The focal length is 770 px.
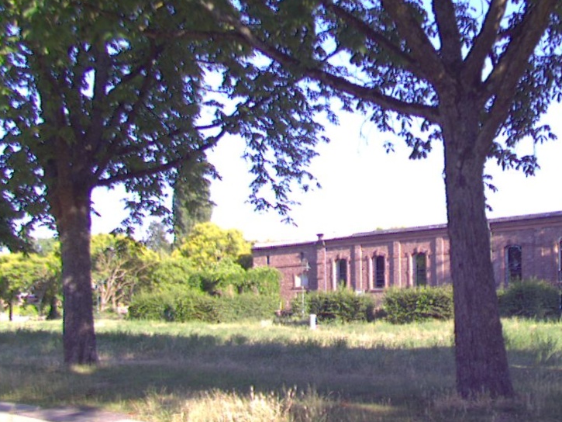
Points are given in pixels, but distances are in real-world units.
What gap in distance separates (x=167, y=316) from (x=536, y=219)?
2709cm

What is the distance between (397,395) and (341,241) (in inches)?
2157

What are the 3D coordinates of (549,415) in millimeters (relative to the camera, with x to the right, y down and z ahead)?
(2737, 2010, 7450)

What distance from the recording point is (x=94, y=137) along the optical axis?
1658 cm

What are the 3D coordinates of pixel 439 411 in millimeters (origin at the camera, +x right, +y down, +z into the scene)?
(1732, 2124, 8157)

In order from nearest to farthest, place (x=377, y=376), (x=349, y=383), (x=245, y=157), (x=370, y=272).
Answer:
(x=349, y=383) → (x=377, y=376) → (x=245, y=157) → (x=370, y=272)

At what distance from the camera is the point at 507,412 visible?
7.82 m

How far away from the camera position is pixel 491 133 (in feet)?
28.0

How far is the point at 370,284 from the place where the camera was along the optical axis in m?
61.7

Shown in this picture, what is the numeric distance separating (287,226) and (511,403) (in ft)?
34.7

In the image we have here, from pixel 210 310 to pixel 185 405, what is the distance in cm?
4284

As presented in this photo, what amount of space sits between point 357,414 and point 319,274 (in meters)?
57.8

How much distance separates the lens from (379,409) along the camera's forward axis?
342 inches

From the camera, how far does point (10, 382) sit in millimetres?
14537

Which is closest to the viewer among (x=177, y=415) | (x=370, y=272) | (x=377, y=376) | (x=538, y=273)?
(x=177, y=415)

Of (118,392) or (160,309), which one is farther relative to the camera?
(160,309)

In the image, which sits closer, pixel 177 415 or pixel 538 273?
pixel 177 415

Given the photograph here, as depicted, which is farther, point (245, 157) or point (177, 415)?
point (245, 157)

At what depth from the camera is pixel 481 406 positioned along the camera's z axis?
809cm

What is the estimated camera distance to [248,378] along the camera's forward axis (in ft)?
44.0

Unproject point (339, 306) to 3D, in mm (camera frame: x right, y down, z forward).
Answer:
(3384, 5294, 43773)

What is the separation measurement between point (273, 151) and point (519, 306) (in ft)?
92.6

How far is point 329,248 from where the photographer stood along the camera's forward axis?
2577 inches
